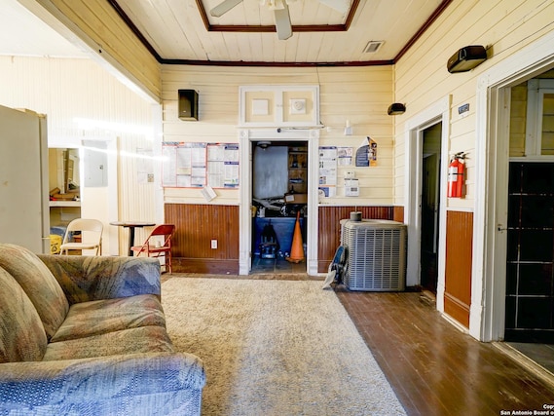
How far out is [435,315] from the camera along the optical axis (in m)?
2.96

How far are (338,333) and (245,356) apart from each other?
82 cm

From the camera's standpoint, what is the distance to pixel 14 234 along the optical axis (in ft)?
7.19

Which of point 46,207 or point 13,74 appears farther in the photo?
point 13,74

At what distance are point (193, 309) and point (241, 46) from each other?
3.15 meters

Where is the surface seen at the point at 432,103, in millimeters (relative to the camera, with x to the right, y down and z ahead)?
(1632, -1093, 3175)

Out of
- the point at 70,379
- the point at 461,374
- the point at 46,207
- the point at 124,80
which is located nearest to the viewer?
the point at 70,379

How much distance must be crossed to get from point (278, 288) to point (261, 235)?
6.78ft

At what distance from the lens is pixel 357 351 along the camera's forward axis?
2209 mm

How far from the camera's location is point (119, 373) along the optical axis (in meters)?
0.78

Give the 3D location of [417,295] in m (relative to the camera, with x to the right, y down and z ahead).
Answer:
(1.63, 1.02, 3.52)

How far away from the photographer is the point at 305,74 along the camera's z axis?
4.21m

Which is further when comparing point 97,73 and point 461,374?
point 97,73

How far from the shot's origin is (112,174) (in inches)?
174

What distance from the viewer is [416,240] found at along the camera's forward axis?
378 centimetres

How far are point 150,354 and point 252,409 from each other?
101 centimetres

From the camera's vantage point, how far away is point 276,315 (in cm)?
285

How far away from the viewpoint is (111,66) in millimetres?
2979

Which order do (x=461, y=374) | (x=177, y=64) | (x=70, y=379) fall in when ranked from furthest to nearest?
(x=177, y=64) > (x=461, y=374) > (x=70, y=379)

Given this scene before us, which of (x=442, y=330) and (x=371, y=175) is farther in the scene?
(x=371, y=175)

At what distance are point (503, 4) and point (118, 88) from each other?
4568mm

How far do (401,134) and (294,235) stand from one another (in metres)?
2.43

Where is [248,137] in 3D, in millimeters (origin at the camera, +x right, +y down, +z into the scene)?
(-399, -989, 4229)
